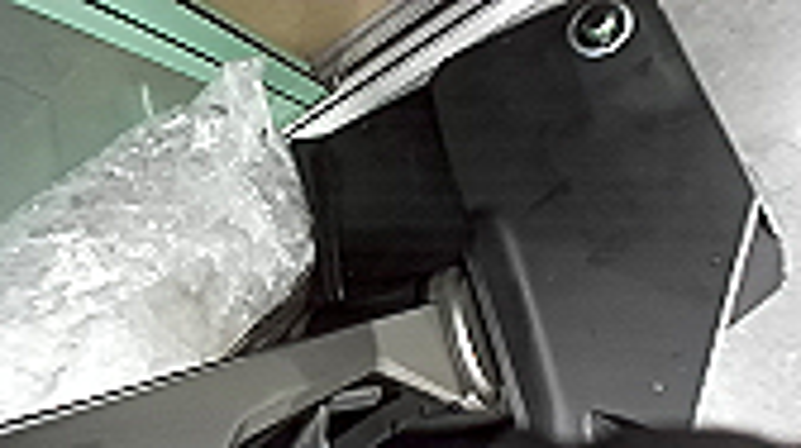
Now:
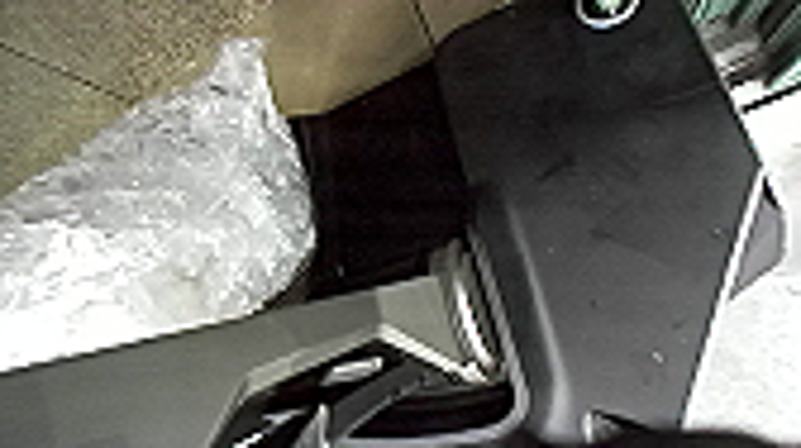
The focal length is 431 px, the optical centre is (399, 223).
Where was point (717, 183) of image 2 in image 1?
[713, 212]
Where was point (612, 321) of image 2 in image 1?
[611, 350]
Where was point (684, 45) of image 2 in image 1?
[677, 73]
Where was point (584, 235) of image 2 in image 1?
[581, 263]
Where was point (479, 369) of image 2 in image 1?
[479, 399]
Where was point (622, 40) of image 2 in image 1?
[615, 68]
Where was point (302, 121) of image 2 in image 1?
[299, 144]
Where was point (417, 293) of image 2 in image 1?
[415, 325]
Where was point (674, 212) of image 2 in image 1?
[671, 240]
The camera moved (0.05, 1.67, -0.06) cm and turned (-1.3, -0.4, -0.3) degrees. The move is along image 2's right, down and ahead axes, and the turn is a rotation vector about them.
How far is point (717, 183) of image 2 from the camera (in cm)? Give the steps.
Match in image 1: (713, 212)
Lens distortion: small
Without the rotation = (713, 212) rotated by (1.3, 0.4, 0.3) degrees = (718, 204)
Shift in y = 204 - 183 = 21 px
Pixels from centre = 204 - 223 = -19 px
Depth = (focal length * move down - pixels from centre * move ahead) / shift = (431 * 1.67 - (-19) * (-0.06)) / 21 = (719.77 - 1.14) / 21 = 718.63 / 21 = 34.2 cm
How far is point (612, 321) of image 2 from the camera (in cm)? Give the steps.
Match in image 1: (611, 350)
Lens distortion: small
Without the rotation = (611, 350) rotated by (1.3, 0.4, 0.3) degrees = (613, 341)
Shift in y = 341 - 321 = 20 px
Pixels from centre = 341 - 223 = 118 px
Depth = (focal length * move down - pixels from centre * move ahead) / shift = (431 * 1.67 - 118 * (-0.06)) / 20 = (719.77 - (-7.08)) / 20 = 726.85 / 20 = 36.3 cm
